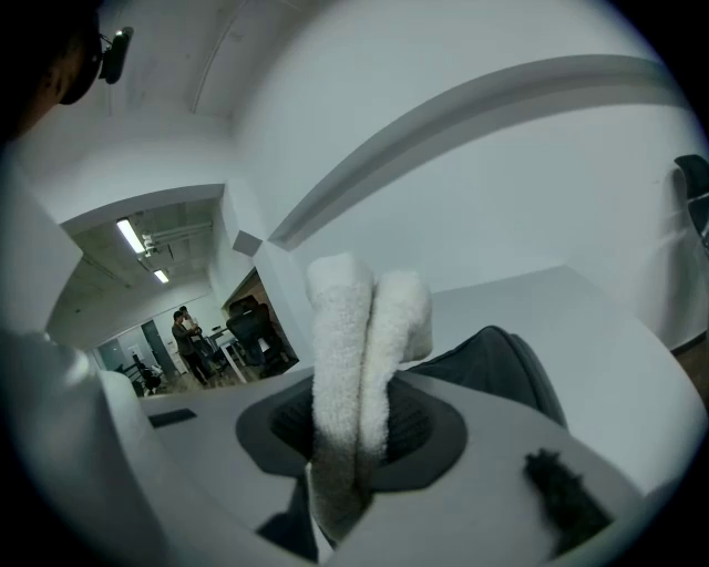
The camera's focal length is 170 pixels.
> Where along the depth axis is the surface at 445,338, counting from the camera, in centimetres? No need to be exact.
Around 41 centimetres.
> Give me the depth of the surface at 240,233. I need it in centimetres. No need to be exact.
Around 115 centimetres.
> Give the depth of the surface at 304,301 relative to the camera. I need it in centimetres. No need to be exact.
About 140 centimetres from the camera.
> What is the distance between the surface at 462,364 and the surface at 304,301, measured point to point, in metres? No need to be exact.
Around 1.36 metres.
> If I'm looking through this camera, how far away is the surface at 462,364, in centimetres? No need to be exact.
I'd estimate 17 centimetres.
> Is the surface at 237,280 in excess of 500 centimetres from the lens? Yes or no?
No
